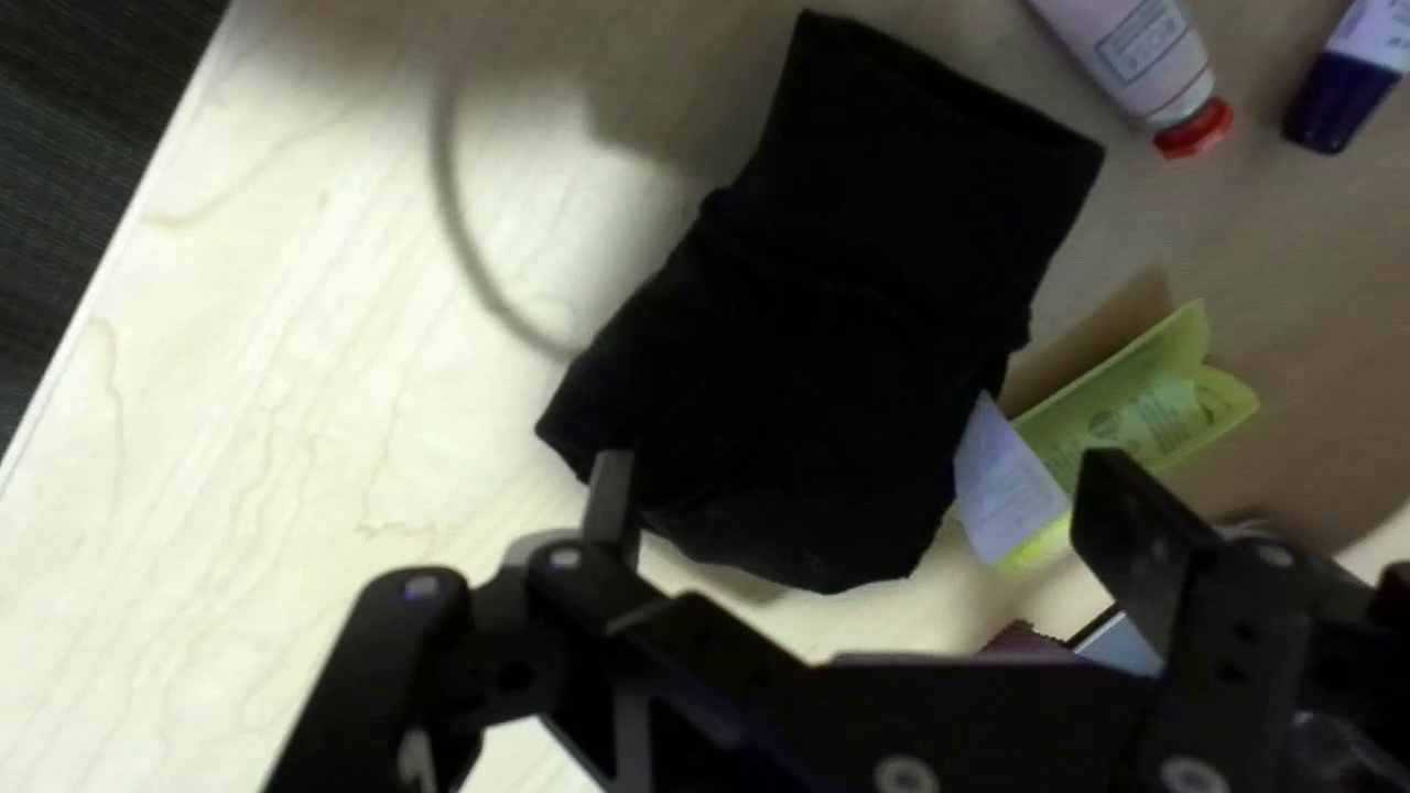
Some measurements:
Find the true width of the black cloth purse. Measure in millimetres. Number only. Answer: 77
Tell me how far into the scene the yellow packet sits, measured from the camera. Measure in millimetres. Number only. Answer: 236
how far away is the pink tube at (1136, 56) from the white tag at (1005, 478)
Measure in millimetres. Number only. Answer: 96
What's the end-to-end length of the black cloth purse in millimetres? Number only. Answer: 129
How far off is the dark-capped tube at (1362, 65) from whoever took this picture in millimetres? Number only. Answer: 185
